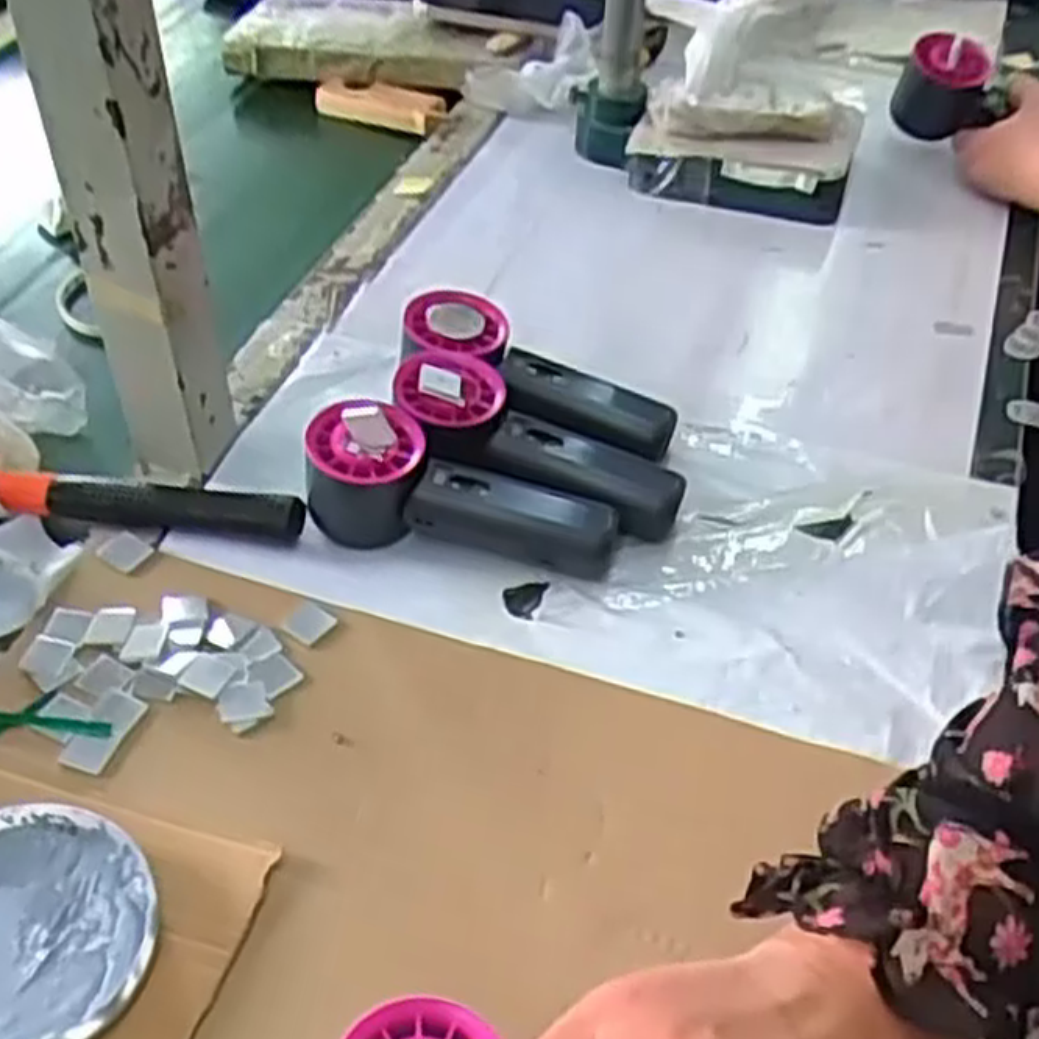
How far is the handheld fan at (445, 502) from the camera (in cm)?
56.6
